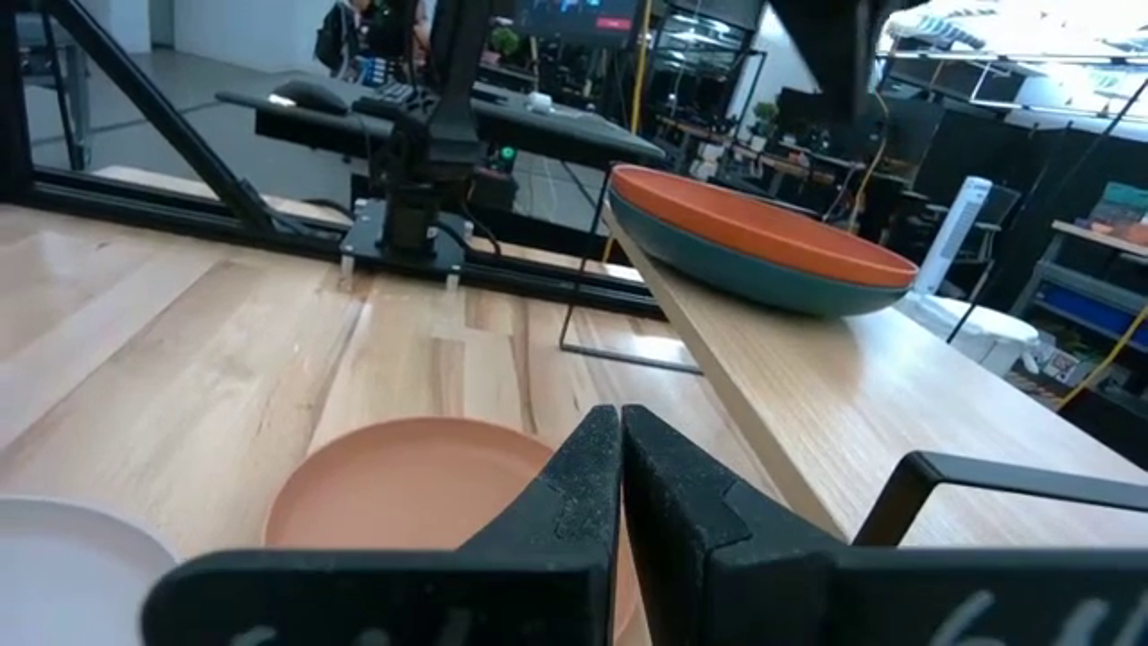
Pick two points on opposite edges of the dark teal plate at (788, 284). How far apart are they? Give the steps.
True span ≈ 15.9 cm
Edge pixels: (622, 225), (875, 310)
Span in the image = sqrt((875 - 622)^2 + (310 - 225)^2) = 267 px
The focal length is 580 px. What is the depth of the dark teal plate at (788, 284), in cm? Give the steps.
Depth = focal length * true span / span in the image = 580 * 15.9 / 267 = 34.5 cm
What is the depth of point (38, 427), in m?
0.307
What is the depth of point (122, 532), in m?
0.255
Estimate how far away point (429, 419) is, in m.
0.372
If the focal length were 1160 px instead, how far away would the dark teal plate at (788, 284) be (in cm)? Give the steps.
Depth = focal length * true span / span in the image = 1160 * 15.9 / 267 = 69.1 cm
